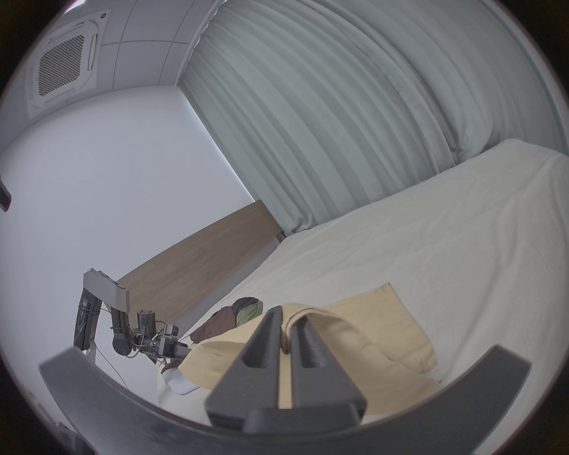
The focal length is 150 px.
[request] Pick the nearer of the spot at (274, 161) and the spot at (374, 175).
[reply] spot at (374, 175)
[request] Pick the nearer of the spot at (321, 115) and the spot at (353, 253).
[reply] spot at (353, 253)
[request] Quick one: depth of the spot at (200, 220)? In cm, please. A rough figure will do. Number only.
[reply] 115
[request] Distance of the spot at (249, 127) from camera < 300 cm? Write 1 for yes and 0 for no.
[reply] 1
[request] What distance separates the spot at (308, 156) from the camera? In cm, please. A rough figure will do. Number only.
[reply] 107
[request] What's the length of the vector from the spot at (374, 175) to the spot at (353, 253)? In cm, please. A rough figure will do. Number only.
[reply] 65
